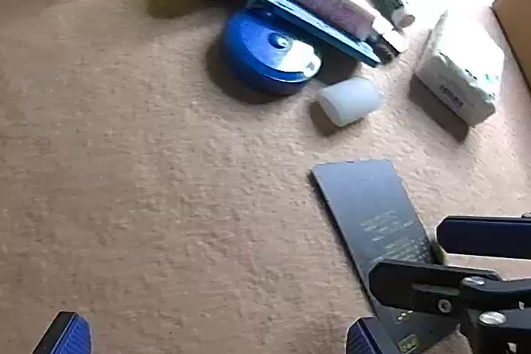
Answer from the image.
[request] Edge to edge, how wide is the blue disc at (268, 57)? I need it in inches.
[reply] 1.8 inches
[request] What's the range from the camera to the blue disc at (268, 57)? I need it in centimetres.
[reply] 21.1 centimetres
